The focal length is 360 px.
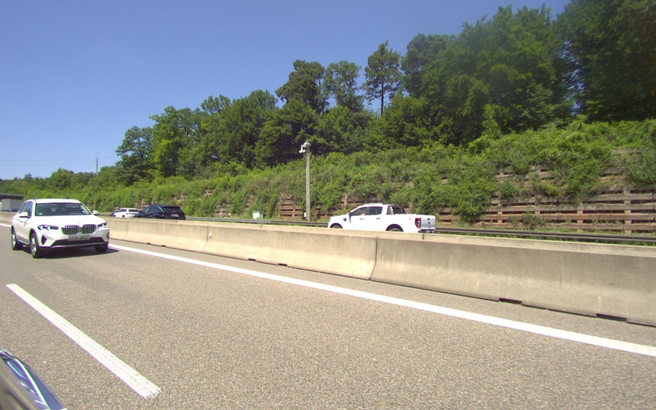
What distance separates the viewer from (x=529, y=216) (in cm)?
2556

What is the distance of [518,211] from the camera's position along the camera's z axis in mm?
26269

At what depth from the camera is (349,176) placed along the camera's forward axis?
36662 millimetres

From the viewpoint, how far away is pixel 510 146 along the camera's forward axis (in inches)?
1107

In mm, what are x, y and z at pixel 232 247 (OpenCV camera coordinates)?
(-2626, 1138, 9866)

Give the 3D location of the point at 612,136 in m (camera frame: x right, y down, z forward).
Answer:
(18.78, -4.42, 24.45)

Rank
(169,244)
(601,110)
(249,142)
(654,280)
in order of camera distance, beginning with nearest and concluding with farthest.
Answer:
(654,280)
(169,244)
(601,110)
(249,142)

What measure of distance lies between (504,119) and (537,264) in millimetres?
44102

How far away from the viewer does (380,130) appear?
183 ft

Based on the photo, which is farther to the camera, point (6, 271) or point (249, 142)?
point (249, 142)

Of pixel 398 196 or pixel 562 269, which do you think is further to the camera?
pixel 398 196

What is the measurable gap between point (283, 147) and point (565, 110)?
140 feet

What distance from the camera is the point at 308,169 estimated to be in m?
41.7

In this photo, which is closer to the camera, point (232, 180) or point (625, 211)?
point (625, 211)

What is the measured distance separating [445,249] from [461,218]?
830 cm

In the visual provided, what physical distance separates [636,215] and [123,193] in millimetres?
79568

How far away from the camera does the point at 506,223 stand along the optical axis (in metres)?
26.5

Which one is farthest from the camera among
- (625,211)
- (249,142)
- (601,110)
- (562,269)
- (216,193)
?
(249,142)

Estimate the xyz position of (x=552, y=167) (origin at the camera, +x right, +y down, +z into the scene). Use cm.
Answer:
(1562, -258, 2566)

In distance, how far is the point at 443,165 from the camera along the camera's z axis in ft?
100

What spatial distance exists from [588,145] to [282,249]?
982 inches

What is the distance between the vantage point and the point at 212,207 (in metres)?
51.0

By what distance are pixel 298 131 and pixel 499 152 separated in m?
40.1
